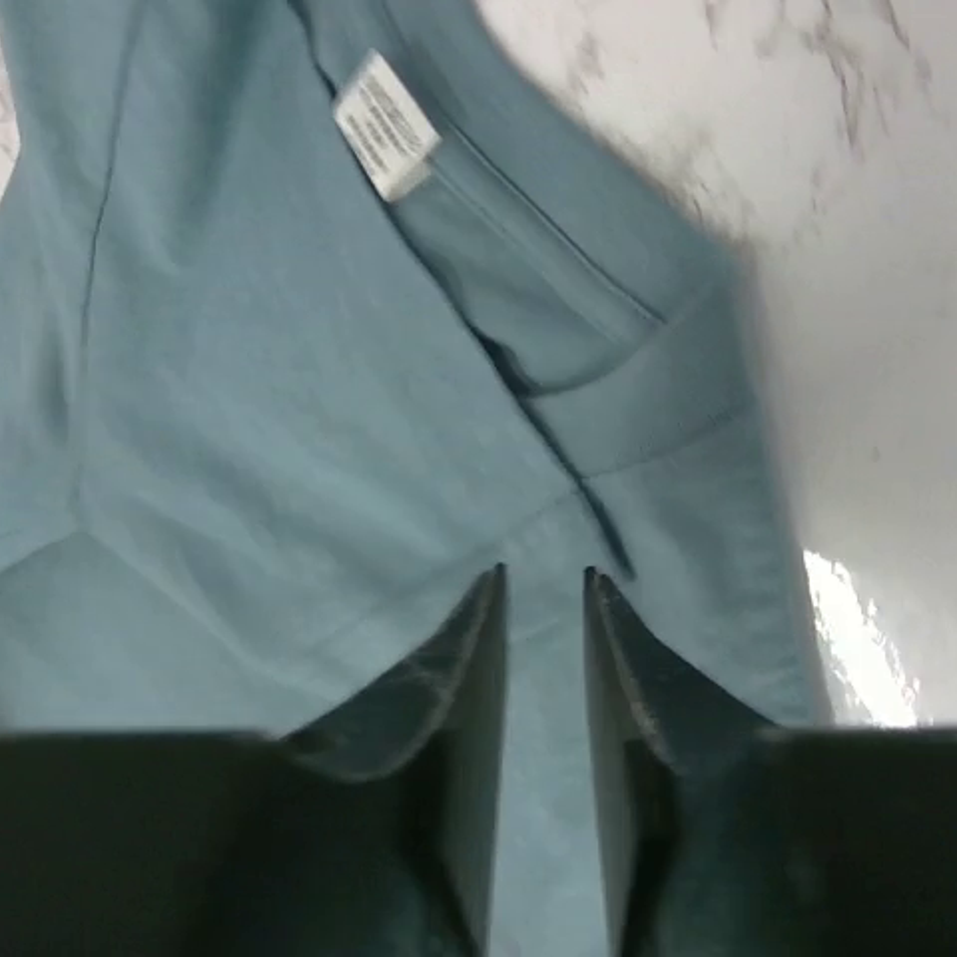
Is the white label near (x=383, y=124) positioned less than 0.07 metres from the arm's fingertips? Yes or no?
no

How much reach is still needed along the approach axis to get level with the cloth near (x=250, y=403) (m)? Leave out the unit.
0.098

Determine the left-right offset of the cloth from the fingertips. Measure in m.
left 0.094

